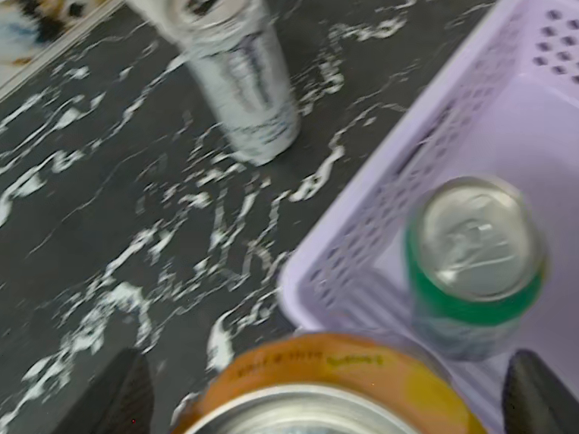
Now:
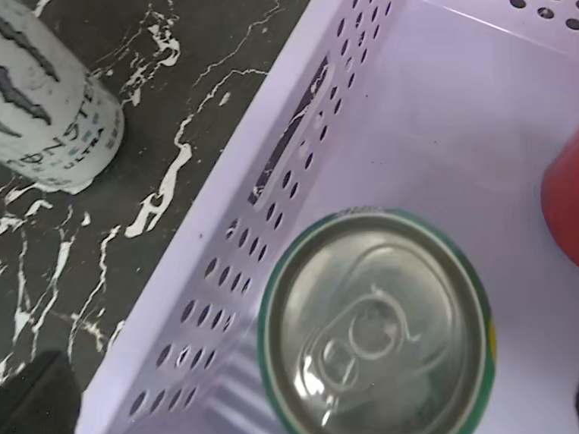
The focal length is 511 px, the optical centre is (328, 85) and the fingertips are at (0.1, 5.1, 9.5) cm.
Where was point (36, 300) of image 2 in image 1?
[228, 227]
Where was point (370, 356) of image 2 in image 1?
[473, 246]
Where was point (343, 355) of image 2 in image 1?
[457, 243]
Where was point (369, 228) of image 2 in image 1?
[480, 185]
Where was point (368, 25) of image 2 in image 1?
[484, 85]
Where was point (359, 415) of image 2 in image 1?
[462, 275]
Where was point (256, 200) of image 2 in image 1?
[394, 181]
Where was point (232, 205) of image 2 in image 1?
[386, 174]
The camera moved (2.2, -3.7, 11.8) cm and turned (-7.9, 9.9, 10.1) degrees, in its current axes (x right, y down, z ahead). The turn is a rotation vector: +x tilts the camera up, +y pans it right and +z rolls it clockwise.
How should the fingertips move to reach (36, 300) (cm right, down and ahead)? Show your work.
In image 1: (228, 227)
Lens distortion: small
Without the rotation = (228, 227) rotated by (7.9, -9.9, -10.1) degrees = (159, 182)
Parallax in x = 159 - 36 = 123 px
Pixels from centre = 159 - 328 = -169 px
Depth = (focal length * move right - pixels from centre * move ahead) / parallax = (511 * 2.2 - (-169) * 11.8) / 123 = (1124.2 - (-1994.2)) / 123 = 3118.4 / 123 = 25.4 cm
Right of the camera ~ -14.6 cm
Down from the camera ~ 9.9 cm
Offset = (right, down, depth) - fingertips = (-14.6, 9.9, 25.4) - (0.1, 5.1, 9.5) = (-14.7, 4.8, 15.9) cm
Between the fingers? no
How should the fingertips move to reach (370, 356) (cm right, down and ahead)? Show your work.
In image 1: (473, 246)
Lens distortion: small
Without the rotation = (473, 246) rotated by (7.9, -9.9, -10.1) degrees = (397, 149)
Parallax in y = 149 - 356 = -207 px
Pixels from centre = 149 - 85 = 64 px
Depth = (focal length * move down - pixels from centre * move ahead) / parallax = (511 * (-3.7) - 64 * 11.8) / (-207) = (-1890.7 - 755.2) / (-207) = -2645.9 / (-207) = 12.8 cm
Right of the camera ~ 1.1 cm
Down from the camera ~ 6.3 cm
Offset = (right, down, depth) - fingertips = (1.1, 6.3, 12.8) - (0.1, 5.1, 9.5) = (1.0, 1.2, 3.3) cm
Between the fingers? no
